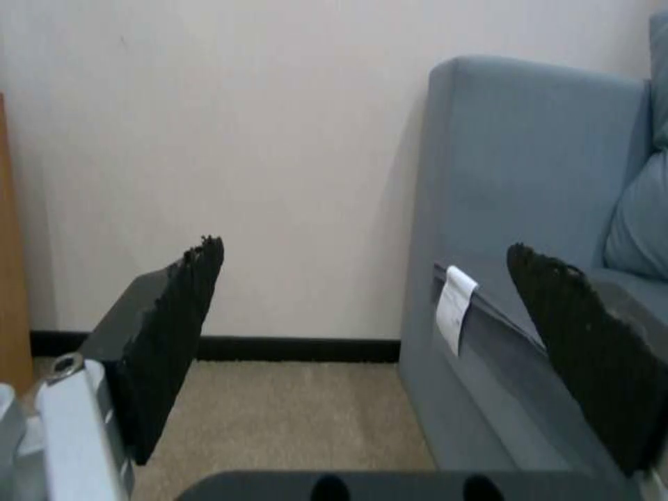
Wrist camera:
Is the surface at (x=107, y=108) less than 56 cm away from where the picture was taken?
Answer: No.
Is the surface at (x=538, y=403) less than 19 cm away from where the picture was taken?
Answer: No.
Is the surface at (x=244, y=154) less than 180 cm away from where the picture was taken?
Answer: Yes.
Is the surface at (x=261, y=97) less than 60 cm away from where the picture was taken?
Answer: No.
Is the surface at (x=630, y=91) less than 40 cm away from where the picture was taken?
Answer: No.
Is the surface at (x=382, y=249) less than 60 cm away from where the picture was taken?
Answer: No.
